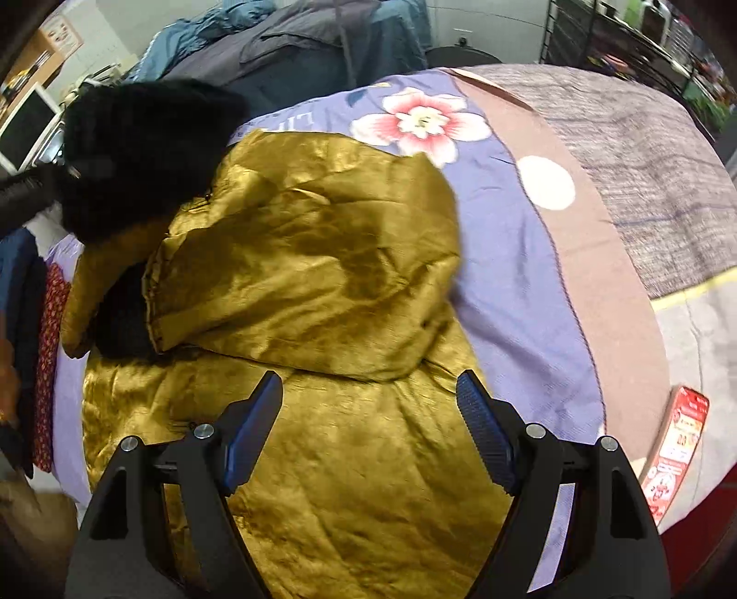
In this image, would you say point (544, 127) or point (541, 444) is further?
point (544, 127)

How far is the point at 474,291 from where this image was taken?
0.781 feet

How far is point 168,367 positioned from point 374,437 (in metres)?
0.214

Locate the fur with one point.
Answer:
(138, 147)

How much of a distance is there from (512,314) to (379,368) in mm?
130

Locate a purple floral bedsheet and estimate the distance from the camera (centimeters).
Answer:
[502,259], 24.8 centimeters

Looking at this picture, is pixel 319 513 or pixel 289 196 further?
pixel 289 196

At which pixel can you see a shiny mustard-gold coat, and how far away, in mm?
(314, 276), 212 mm

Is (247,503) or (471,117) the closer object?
(247,503)

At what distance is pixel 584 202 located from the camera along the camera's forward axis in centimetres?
23.4

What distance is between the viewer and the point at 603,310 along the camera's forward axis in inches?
8.02

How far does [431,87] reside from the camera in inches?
12.86

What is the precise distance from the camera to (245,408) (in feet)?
0.278

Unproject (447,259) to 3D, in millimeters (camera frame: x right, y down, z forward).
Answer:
(61, -30, 204)

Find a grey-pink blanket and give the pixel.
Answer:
(645, 151)

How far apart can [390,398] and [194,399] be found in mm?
182

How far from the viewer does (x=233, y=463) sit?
0.210 feet

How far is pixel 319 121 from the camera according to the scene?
35.0cm

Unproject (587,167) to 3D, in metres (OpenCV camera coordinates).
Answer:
(0.275, -0.161, 0.238)

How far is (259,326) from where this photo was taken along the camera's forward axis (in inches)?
8.54

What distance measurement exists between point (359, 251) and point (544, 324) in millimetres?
177
